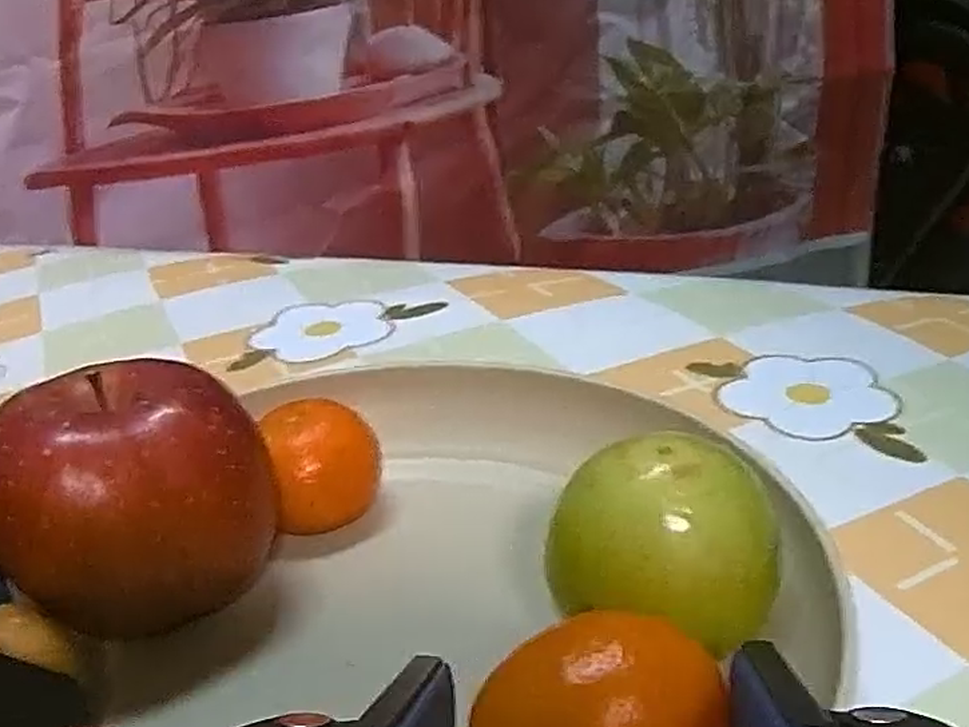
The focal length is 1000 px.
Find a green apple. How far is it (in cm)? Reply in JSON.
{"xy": [663, 523], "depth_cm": 17.5}
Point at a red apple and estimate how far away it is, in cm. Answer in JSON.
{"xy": [120, 487], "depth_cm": 18.1}
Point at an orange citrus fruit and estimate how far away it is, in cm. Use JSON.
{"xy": [604, 716], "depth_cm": 13.2}
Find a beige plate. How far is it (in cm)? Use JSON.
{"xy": [440, 571], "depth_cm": 22.9}
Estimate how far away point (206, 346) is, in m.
0.360
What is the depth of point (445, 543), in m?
0.236
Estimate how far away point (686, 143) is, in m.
1.075
